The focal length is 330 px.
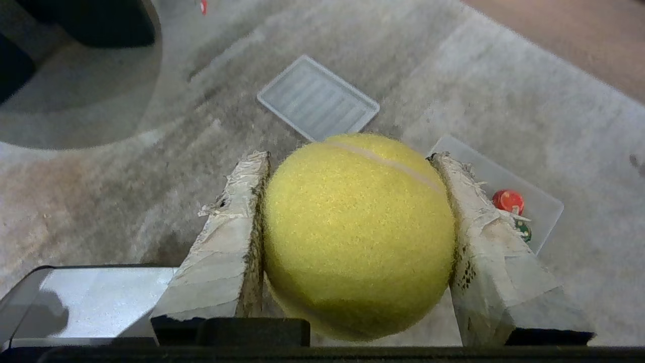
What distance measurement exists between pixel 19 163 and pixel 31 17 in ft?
1.744

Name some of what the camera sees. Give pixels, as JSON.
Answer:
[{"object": "clear box", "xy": [486, 168]}, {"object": "fuzzy yellow-green tennis ball", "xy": [358, 232]}]

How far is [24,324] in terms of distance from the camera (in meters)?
0.426

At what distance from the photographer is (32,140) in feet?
2.775

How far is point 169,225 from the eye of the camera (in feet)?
2.389

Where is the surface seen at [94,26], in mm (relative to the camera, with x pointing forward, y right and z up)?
(869, -617, 428)

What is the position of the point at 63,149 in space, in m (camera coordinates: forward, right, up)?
(0.827, -0.669, 0.088)

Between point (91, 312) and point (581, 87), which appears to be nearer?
point (91, 312)

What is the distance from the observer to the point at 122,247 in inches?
28.25

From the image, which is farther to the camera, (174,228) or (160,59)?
(160,59)

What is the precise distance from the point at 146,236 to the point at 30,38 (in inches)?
31.62

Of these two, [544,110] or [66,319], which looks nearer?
[66,319]

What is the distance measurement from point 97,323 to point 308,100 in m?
0.619

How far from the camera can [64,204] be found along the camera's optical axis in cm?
76.9

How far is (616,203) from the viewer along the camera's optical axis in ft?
2.202

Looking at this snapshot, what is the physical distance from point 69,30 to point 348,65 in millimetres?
777

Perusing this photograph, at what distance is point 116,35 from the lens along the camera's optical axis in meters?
0.898

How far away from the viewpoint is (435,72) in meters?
0.824
